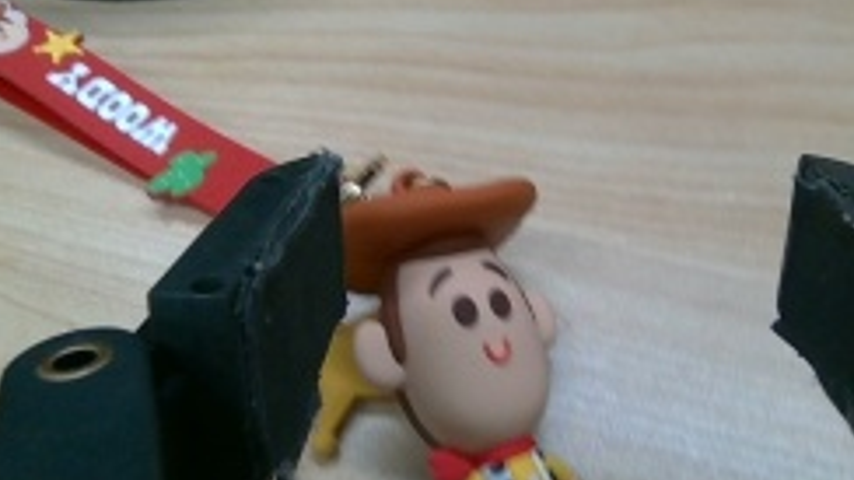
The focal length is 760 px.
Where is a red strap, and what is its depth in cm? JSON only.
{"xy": [33, 64], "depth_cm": 16.8}
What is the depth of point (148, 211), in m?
0.16
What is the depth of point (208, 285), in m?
0.07
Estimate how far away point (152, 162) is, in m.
0.16
